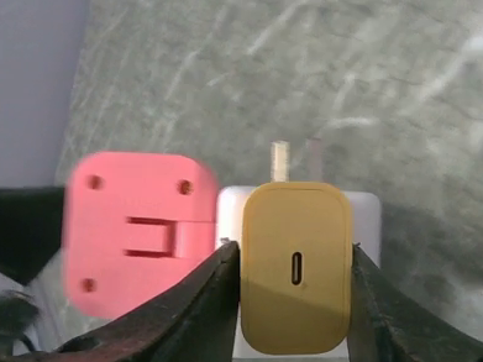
If I'm looking into the lens and want the white cube socket adapter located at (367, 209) moved next to the pink block located at (140, 210), do I move it to my left or right?
Answer: Right
If the pink block located at (140, 210) and the yellow plug swapped places, would the pink block located at (140, 210) end up farther left in the picture?
Answer: No
In a depth map from this camera where larger values mean farther, would the yellow plug have a larger value than the pink block located at (140, 210)?
Answer: No
If you crop this photo from the bottom edge upward, is the pink block located at (140, 210) the last of the two to be cut away, compared with the yellow plug?
Answer: Yes
Is it true that the yellow plug is closer to the camera than the pink block located at (140, 210)?
Answer: Yes
